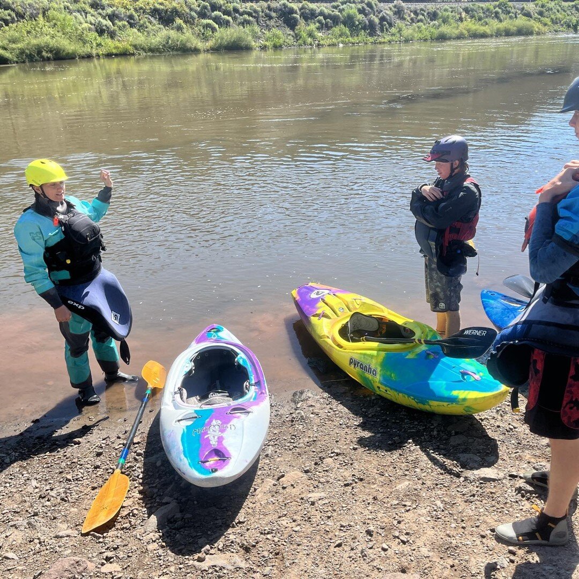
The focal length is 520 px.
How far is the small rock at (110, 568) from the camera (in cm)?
275.2
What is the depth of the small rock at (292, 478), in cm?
336.1
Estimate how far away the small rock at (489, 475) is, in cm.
318.9
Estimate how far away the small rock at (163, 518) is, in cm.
308.2
